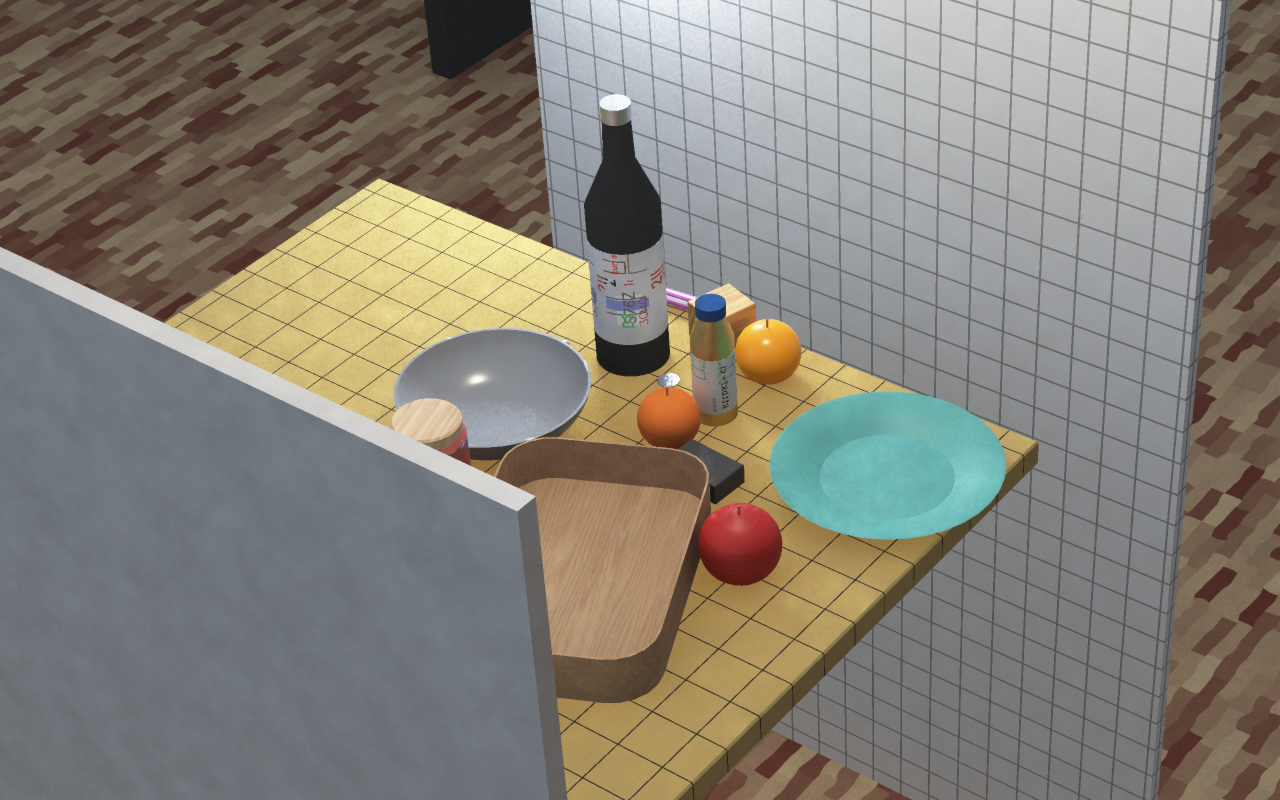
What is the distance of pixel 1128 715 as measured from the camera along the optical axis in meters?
3.10

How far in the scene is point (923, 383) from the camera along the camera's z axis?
302.4cm

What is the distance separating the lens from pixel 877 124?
285.6cm

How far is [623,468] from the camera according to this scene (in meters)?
2.49

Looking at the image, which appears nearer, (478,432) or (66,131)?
(478,432)

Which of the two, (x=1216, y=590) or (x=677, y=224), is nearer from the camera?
(x=677, y=224)

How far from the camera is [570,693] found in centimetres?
227.2

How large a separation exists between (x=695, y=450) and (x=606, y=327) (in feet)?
0.61

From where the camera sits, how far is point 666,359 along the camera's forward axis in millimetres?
2660

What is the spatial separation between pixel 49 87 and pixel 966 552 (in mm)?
2627

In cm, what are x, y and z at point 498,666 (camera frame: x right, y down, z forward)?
(-10.5, 19.8, 193.0)

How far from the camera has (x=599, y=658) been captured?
2.24m

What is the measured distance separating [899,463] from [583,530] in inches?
12.37

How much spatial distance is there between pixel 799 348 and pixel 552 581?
0.39 m

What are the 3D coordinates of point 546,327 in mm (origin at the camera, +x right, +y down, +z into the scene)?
(-98, -76, 2723)

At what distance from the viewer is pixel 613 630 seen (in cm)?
234.0

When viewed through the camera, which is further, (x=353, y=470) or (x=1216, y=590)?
(x=1216, y=590)

